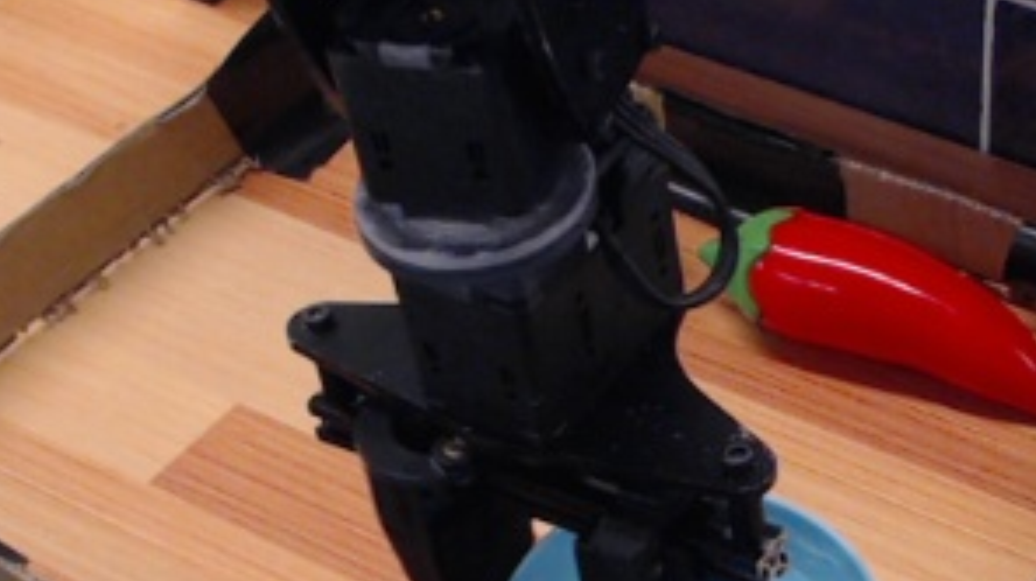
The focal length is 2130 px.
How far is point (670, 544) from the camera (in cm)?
37.9
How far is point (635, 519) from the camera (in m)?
0.375
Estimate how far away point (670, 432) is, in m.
0.369
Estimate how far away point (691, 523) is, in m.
0.379
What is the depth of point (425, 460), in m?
0.394
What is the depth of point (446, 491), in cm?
40.2
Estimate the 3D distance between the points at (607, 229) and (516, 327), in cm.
2.6
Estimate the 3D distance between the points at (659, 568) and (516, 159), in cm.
8.4
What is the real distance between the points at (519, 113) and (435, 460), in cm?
9.1
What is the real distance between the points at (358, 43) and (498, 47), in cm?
2.2
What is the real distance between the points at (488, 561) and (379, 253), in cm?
10.0
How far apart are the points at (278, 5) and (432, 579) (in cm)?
13.0
